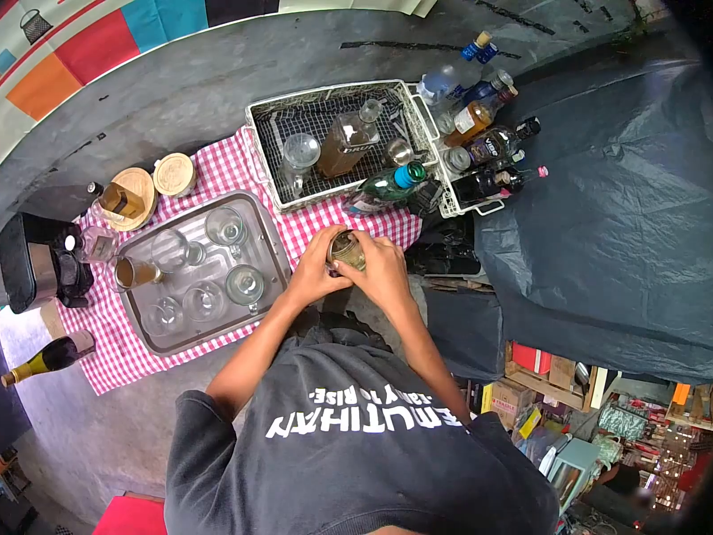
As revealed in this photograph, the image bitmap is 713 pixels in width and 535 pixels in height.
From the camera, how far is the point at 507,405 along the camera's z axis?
0.994 m

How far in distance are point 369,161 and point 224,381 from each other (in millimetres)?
588

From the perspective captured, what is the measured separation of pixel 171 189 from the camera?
491 mm

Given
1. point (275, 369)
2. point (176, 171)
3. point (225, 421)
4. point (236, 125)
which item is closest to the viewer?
point (225, 421)

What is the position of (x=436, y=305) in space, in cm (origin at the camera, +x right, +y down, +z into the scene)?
(44.0, 20.4, 145.9)

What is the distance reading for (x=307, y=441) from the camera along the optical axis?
8.28 inches

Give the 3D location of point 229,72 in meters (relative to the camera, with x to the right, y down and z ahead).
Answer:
(-0.222, -0.357, 0.366)

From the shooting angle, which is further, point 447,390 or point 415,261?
point 415,261

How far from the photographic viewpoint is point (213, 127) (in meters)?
0.521

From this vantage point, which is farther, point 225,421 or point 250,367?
point 250,367

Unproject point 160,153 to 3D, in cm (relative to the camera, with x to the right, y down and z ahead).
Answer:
(-45.9, -27.5, 48.9)

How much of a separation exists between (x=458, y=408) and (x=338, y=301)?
100.3 centimetres

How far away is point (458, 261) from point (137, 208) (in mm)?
1068

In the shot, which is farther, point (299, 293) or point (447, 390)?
point (299, 293)

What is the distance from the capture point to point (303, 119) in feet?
1.938

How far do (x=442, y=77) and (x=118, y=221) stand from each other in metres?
0.844

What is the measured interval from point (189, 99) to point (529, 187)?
0.927 meters

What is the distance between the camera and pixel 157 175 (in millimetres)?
475

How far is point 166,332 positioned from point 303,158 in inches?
19.63

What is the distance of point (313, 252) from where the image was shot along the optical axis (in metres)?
0.432

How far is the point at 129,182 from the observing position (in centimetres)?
46.1

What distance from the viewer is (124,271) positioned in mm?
380

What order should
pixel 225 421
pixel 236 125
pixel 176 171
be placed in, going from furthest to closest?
pixel 236 125, pixel 176 171, pixel 225 421
